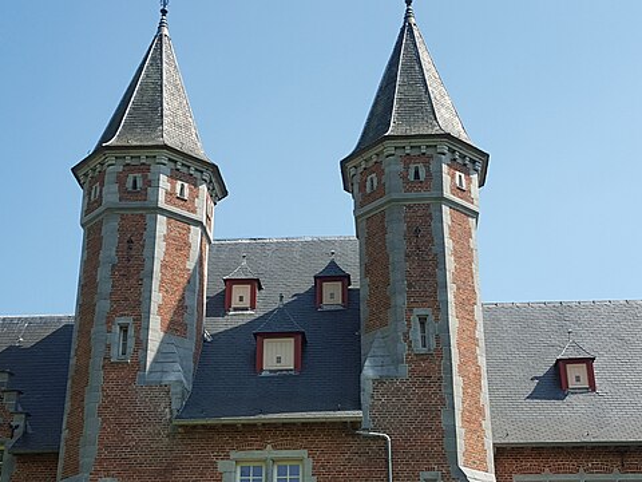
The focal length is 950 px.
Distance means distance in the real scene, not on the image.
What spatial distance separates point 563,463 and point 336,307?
678cm

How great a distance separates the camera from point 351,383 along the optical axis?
21781mm

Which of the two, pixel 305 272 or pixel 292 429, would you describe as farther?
pixel 305 272

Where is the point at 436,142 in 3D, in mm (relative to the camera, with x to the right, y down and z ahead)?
(2850, -2422, 23406)

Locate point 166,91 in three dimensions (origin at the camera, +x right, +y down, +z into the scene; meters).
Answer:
(-4.25, -4.10, 26.12)

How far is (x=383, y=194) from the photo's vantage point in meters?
23.2

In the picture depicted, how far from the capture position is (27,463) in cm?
2237

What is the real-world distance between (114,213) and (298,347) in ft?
18.2

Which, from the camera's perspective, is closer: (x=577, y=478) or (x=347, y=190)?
(x=577, y=478)

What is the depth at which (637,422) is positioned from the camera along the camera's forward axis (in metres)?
22.5

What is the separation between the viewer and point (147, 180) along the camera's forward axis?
2352 centimetres

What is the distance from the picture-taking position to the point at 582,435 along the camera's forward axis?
21938 mm

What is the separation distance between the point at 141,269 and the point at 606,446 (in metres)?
11.6

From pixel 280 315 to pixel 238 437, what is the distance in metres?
3.72

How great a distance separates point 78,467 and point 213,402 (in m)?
3.23

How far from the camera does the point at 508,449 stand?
861 inches

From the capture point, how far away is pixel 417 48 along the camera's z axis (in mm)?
26625

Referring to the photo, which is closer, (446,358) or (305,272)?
(446,358)

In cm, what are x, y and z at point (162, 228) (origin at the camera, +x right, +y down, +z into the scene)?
(-385, -31, 2306)

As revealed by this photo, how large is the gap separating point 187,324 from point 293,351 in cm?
260

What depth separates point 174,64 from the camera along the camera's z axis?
89.9ft
